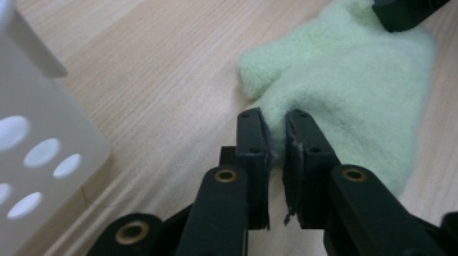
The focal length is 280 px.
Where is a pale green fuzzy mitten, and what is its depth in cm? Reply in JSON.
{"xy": [345, 71], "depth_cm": 9.9}
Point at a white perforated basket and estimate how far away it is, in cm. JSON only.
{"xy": [45, 149], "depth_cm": 7.4}
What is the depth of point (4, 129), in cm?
5.9
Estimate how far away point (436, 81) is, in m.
0.15
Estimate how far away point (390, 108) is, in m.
0.10
